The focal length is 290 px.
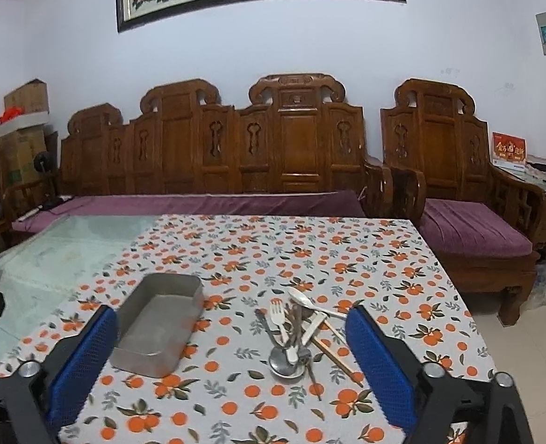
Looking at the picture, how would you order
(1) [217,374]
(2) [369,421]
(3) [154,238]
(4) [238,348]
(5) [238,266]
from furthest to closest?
(3) [154,238]
(5) [238,266]
(4) [238,348]
(1) [217,374]
(2) [369,421]

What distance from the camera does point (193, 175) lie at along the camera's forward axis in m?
1.603

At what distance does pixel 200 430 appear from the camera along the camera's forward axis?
28.0 cm

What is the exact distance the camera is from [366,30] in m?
1.288

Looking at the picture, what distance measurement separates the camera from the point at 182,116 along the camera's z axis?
1569mm

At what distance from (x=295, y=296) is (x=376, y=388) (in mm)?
425

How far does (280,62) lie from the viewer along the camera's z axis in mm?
1432

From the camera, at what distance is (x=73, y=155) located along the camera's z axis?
5.658 ft

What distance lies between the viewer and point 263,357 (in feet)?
1.325

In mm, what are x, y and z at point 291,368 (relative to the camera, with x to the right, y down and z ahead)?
(32, 201, 363)

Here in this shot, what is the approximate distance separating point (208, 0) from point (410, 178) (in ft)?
4.862

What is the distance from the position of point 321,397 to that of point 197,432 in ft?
0.547

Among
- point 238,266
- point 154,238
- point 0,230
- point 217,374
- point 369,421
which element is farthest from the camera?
point 0,230

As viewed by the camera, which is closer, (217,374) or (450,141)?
(217,374)

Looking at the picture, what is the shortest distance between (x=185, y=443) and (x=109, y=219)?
0.926 metres

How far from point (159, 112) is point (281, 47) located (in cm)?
82.7

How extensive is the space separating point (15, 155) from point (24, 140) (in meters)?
0.140

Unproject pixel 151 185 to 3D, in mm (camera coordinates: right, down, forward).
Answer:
(-744, -230, 1654)

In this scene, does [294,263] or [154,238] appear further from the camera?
[154,238]

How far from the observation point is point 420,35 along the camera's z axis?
1.235 m

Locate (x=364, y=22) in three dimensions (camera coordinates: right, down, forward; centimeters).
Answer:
(55.3, -110.0, 127.2)

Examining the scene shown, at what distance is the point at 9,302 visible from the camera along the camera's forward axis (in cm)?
47.0

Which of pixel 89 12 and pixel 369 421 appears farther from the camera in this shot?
pixel 89 12
